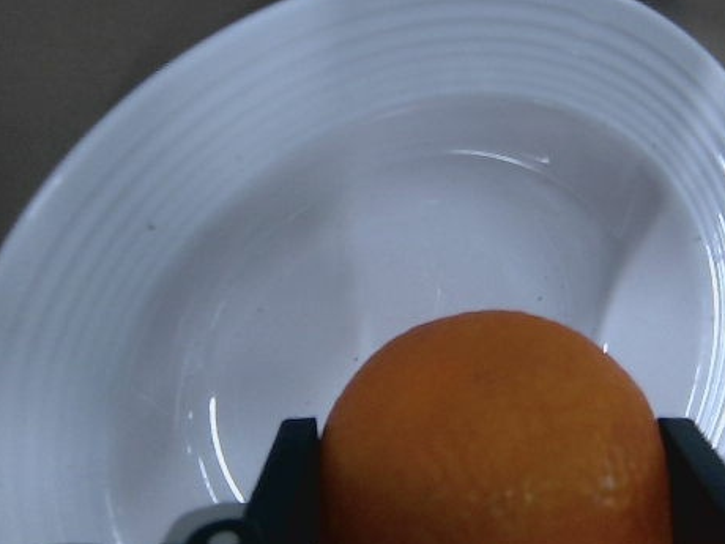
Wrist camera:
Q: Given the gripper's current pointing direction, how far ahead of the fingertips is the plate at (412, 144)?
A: 2.5 centimeters
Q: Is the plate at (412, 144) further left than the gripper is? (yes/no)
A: yes
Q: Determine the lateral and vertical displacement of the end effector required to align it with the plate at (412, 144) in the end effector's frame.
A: 1.6 centimeters left / 6.7 centimeters up
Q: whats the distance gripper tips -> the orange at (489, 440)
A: 3.0 centimeters
